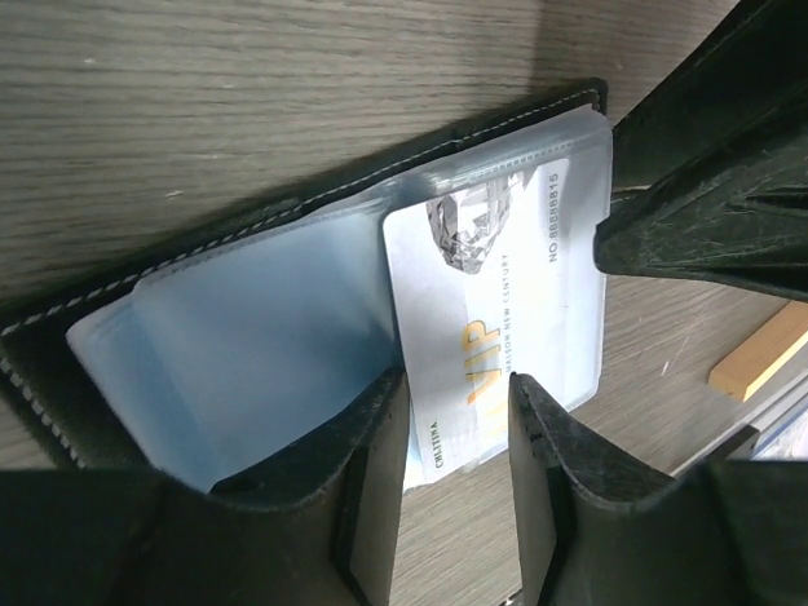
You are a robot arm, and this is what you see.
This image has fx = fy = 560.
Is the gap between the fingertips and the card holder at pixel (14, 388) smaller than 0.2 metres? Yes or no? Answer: yes
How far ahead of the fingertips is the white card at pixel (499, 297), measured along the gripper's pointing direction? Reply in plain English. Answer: Along where the gripper points, the separation between its tips and the white card at pixel (499, 297) is 0.016 metres.
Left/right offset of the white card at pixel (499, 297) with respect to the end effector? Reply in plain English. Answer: The lateral offset of the white card at pixel (499, 297) from the gripper fingertips is 0.012 metres right.
